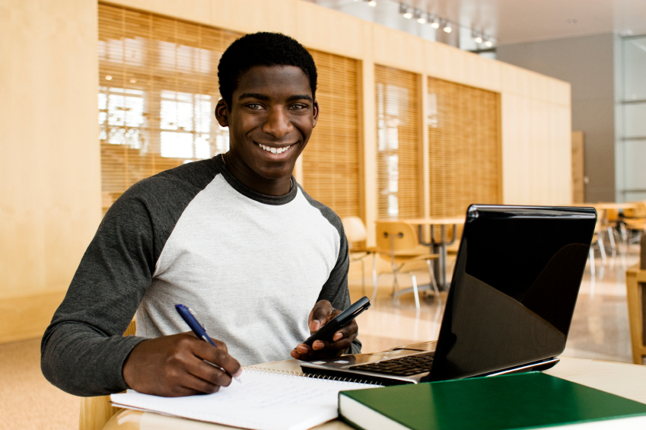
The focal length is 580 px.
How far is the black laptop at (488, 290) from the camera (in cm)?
77.1
